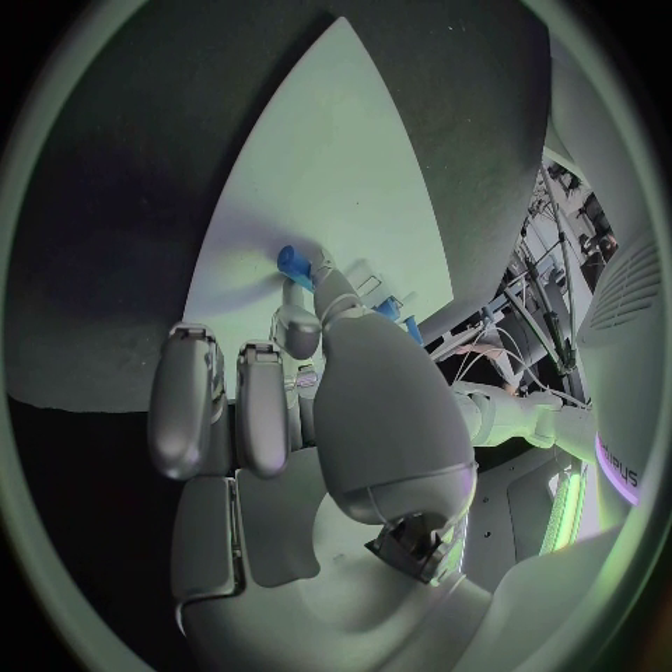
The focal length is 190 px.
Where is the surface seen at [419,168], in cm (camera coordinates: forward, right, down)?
(9.0, 5.3, -8.1)

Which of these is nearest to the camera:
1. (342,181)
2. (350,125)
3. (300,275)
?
(350,125)

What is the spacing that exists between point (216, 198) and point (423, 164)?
4.59 inches

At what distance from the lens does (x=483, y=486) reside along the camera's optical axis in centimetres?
175.0

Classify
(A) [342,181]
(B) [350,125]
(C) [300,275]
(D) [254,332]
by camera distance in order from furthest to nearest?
1. (D) [254,332]
2. (C) [300,275]
3. (A) [342,181]
4. (B) [350,125]

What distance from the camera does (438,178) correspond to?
0.100 metres

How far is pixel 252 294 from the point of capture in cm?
12.9

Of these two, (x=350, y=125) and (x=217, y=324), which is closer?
(x=350, y=125)

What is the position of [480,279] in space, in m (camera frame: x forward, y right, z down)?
(0.303, 0.302, -0.091)

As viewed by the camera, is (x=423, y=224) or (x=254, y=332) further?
(x=254, y=332)

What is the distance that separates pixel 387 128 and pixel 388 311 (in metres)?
0.123

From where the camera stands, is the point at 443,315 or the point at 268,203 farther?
the point at 443,315

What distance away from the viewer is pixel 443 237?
0.152m

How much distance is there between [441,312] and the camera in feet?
1.217

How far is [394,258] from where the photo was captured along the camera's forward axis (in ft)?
0.499

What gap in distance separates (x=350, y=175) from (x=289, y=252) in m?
0.050

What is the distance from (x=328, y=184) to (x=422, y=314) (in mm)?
273

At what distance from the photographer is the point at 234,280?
0.368 ft

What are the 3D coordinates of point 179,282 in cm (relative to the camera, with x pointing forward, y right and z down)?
(9.5, -9.6, -2.7)

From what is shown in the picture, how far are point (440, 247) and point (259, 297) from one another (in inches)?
6.83

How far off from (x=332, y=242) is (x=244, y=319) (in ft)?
0.292

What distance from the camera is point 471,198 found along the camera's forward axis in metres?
0.122

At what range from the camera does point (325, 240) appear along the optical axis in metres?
0.114
